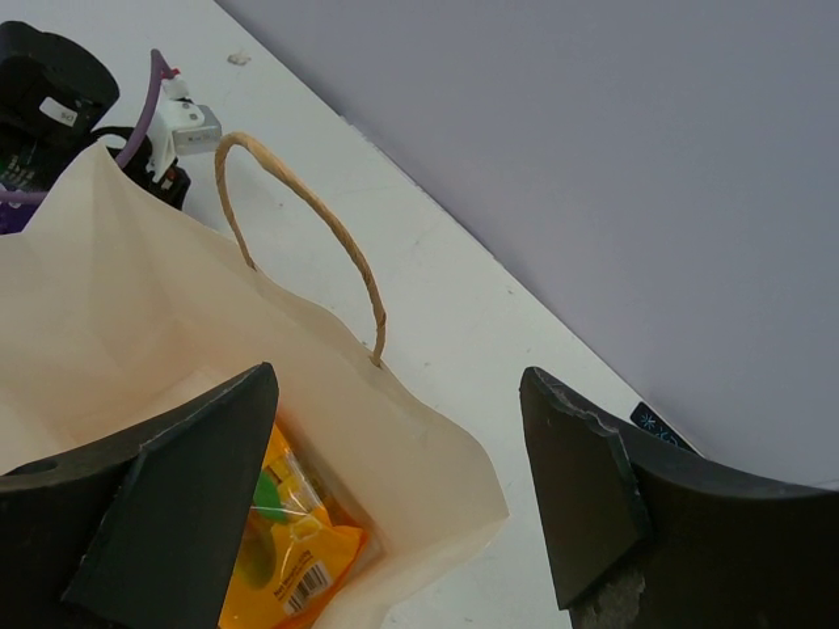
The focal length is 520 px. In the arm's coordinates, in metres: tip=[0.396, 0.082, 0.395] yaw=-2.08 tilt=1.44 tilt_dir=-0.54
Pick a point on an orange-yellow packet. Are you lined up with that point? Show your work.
Orange-yellow packet: at (295, 560)
Where the gripper would land, going straight down: (306, 540)
Gap right in the image ~ -0.006 m
Gap up in the image ~ -0.014 m
Image right, in the arm's axes = (cos(yaw), sin(yaw)) = (cos(-2.08), sin(-2.08)) = (-0.487, -0.873)
Image up, in the arm's axes = (-sin(yaw), cos(yaw)) = (0.873, -0.487)
Move = gap right * image right + gap up * image up = -0.006 * (-0.487, -0.873) + (-0.014) * (0.873, -0.487) = (-0.009, 0.012) m
New position = tip + move = (0.396, 0.082) + (-0.009, 0.012) = (0.387, 0.094) m
Length of the move = sqrt((-0.009)**2 + 0.012**2) = 0.015 m
Lined up (within 0.02 m)? 0.015 < 0.02, so yes
